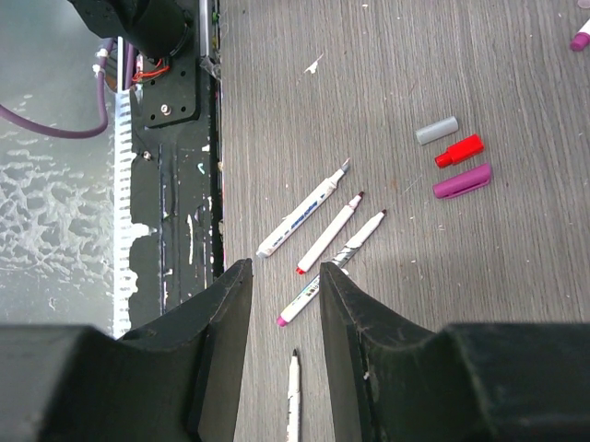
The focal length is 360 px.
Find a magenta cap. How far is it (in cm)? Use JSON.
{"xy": [477, 177], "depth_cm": 26.6}
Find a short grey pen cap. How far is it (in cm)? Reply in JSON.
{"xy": [443, 128], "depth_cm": 28.3}
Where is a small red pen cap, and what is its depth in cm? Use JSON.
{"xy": [467, 147], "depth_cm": 26.9}
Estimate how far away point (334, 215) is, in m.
0.314
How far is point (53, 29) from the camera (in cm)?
47.9
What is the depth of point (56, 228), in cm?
43.3
